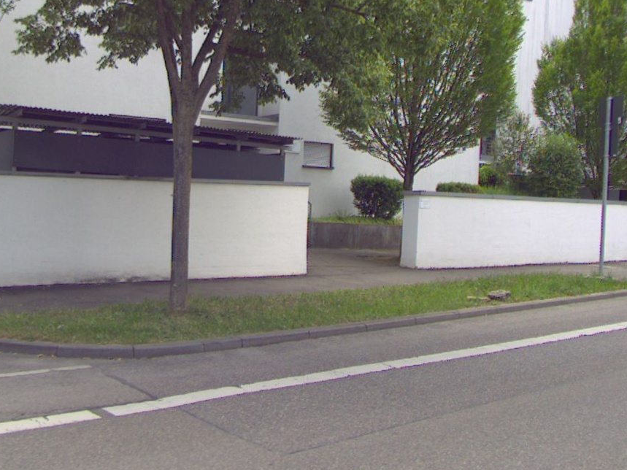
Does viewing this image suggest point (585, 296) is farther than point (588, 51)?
No

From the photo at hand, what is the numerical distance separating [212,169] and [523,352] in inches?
259

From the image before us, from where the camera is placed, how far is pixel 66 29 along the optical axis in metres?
8.07

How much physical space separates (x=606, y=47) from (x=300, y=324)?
21090 mm

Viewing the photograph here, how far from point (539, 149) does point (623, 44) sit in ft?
14.4

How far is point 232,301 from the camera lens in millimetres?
9836

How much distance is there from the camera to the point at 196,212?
12.2 metres

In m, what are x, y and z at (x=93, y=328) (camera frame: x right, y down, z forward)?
(-2.35, 0.96, 7.41)

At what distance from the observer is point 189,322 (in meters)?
8.16

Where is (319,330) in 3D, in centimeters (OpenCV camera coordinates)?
(3, 107, 863)

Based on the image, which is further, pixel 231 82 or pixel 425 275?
pixel 425 275

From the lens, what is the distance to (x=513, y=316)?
1060 centimetres

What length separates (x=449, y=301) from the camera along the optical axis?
1105 cm

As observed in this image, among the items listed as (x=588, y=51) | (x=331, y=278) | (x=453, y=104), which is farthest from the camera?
(x=588, y=51)

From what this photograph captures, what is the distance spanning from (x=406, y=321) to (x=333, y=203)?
12468mm

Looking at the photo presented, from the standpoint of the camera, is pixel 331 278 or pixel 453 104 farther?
pixel 453 104

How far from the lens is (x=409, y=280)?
13177 mm

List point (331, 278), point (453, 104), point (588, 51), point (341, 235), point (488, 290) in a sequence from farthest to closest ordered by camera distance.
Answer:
point (588, 51) > point (341, 235) > point (453, 104) > point (331, 278) > point (488, 290)

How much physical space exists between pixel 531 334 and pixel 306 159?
13073 millimetres

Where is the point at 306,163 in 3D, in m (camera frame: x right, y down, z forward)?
(-0.26, -2.01, 21.35)

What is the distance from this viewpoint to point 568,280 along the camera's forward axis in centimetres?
1458

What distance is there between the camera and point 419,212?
16209 millimetres

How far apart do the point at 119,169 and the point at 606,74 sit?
20.7 m
